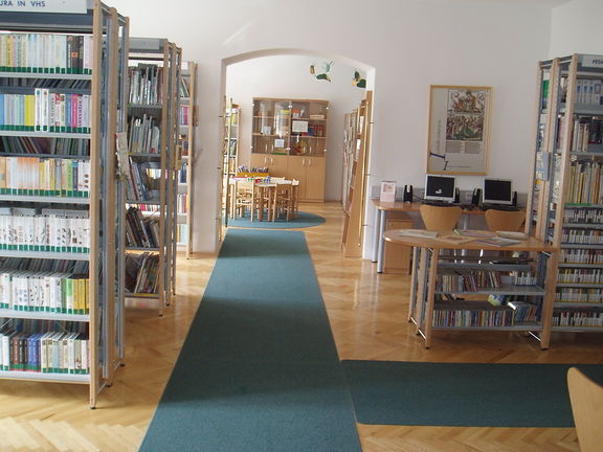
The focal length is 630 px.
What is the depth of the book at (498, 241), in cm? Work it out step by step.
Edges: (481, 239), (516, 244)
Physical size ≈ 29.5 cm
Size in pixels = sqrt((516 - 481)^2 + (244 - 239)^2) = 35 px
Distance = focal length * physical size / size in pixels = 630 * 29.5 / 35 = 531.0 cm
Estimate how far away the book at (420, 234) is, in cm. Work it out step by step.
Edges: (398, 232), (438, 234)
Physical size ≈ 34.1 cm
Size in pixels = sqrt((438 - 398)^2 + (234 - 232)^2) = 40 px
Distance = focal length * physical size / size in pixels = 630 * 34.1 / 40 = 537.1 cm
